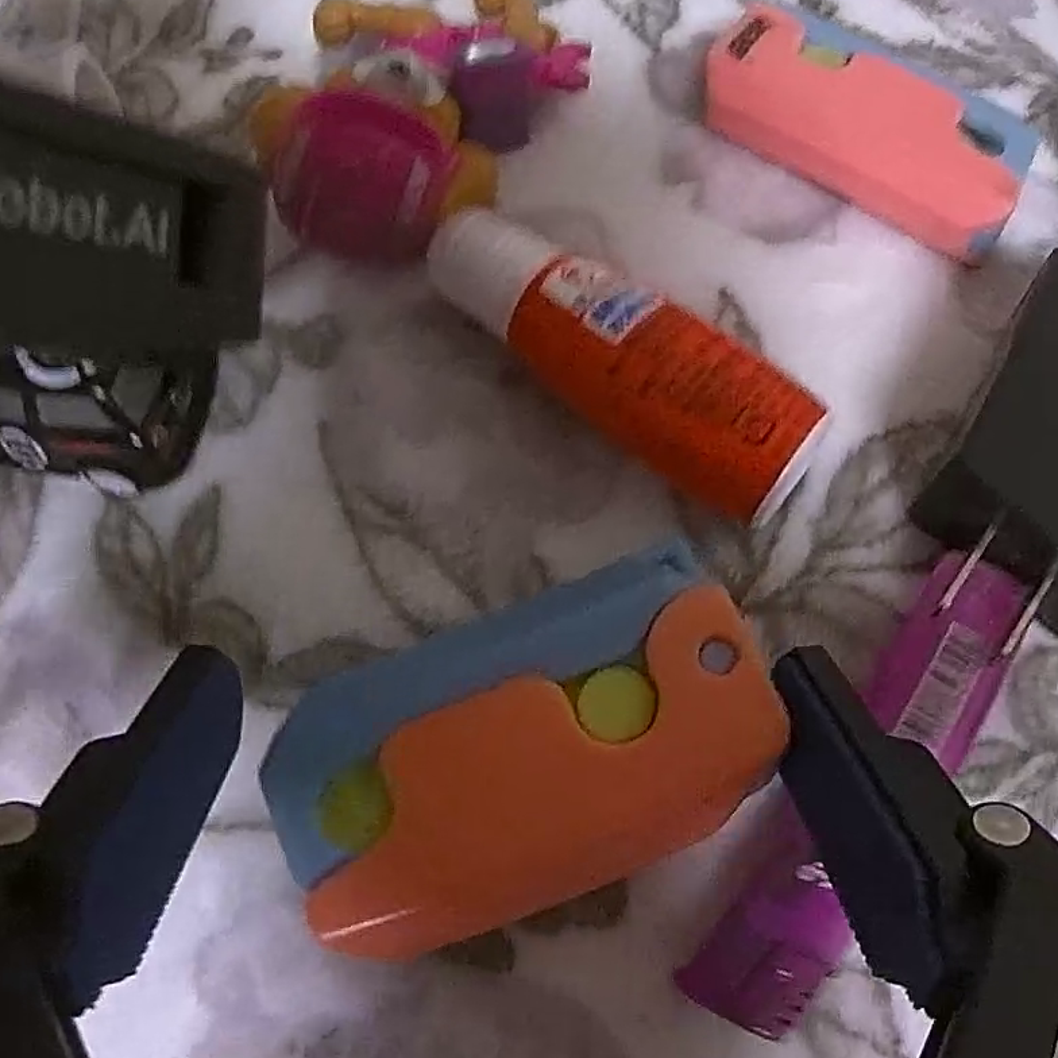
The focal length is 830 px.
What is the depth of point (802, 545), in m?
0.130
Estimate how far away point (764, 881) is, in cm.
9.9
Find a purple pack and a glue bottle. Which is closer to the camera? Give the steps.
Purple pack: pixel (776, 945), depth ≈ 9.4 cm
Glue bottle: pixel (656, 378), depth ≈ 12.4 cm
Compare the depths: 9.4 < 12.4
Closer: purple pack
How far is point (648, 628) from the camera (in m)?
0.104
